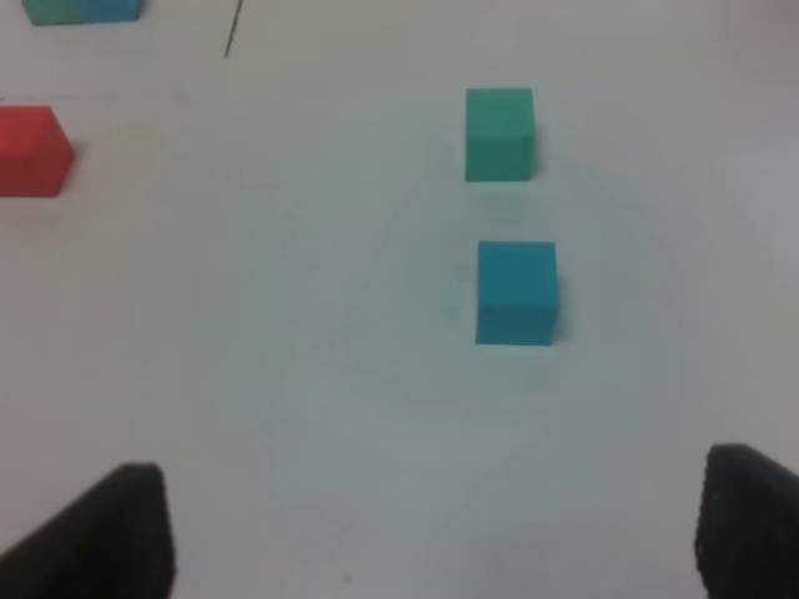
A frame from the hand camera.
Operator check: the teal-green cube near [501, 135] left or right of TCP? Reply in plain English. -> Relative to my fingers, the teal-green cube near [501, 135] is on my right.
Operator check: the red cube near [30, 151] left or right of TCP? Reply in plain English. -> Relative to my fingers, the red cube near [30, 151] is on my left.
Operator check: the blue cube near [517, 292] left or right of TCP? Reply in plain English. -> Relative to my fingers, the blue cube near [517, 292] is on my right.
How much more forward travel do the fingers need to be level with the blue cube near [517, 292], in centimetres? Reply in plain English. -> The forward offset of the blue cube near [517, 292] from the gripper's fingertips along the tool axis is 24.9 centimetres.
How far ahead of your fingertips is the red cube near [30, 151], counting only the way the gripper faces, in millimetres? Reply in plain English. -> The forward distance from the fingertips along the tool axis to the red cube near [30, 151] is 362 millimetres.
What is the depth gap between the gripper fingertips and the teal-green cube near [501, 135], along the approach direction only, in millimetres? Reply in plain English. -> In the gripper's forward direction, the gap from the tips to the teal-green cube near [501, 135] measures 346 millimetres.
